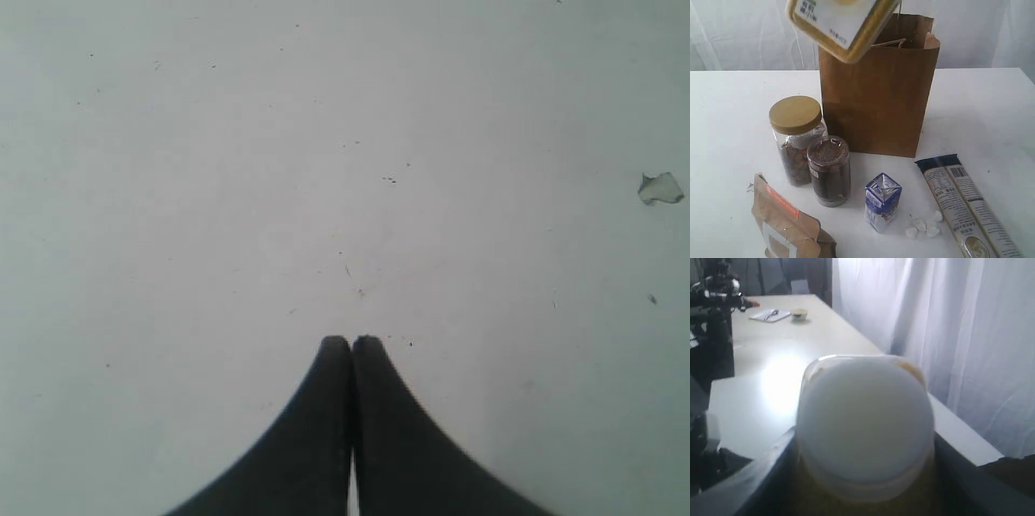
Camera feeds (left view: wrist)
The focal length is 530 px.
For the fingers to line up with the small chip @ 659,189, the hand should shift 6.4 in to the right.
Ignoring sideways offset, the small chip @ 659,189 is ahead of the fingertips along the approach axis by 6.6 in.
